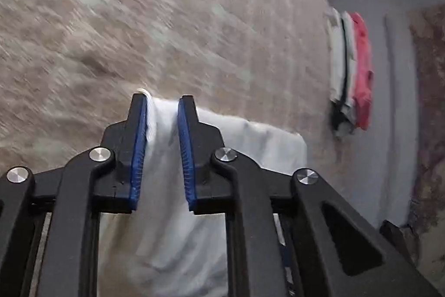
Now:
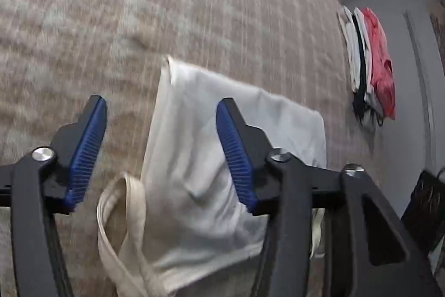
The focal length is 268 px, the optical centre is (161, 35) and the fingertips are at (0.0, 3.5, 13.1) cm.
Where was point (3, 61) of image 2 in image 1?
out of view
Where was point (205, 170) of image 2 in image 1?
[175, 241]
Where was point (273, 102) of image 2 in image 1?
[259, 133]
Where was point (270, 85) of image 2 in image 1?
[255, 107]
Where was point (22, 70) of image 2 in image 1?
out of view
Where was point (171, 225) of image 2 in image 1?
[132, 296]
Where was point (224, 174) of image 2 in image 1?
[195, 234]
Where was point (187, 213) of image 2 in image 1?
[150, 285]
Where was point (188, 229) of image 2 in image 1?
out of view
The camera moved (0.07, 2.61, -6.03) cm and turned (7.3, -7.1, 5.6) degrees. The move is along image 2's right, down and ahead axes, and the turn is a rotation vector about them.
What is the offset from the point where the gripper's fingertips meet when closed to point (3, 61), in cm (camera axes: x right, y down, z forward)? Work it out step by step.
Match in image 1: out of view, so can't triangulate
Estimated depth ~ 13.0 cm
Right of the camera ~ -8.8 cm
Down from the camera ~ 1.5 cm
Offset = (right, down, depth) - fingertips = (-8.8, 1.5, 13.0) - (0.0, 3.5, 13.1) = (-8.8, -2.0, -0.1) cm
Would closing now pinch that exact spot? no
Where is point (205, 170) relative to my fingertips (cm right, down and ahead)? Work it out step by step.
Match in image 1: (175, 241)
Lens distortion: too large to triangulate
Estimated depth ~ 16.5 cm
Right of the camera ~ 3.1 cm
Down from the camera ~ 9.3 cm
Offset = (right, down, depth) - fingertips = (3.1, 9.3, 16.5) - (0.0, 3.5, 13.1) = (3.1, 5.8, 3.4) cm
Would closing now pinch that exact spot? no
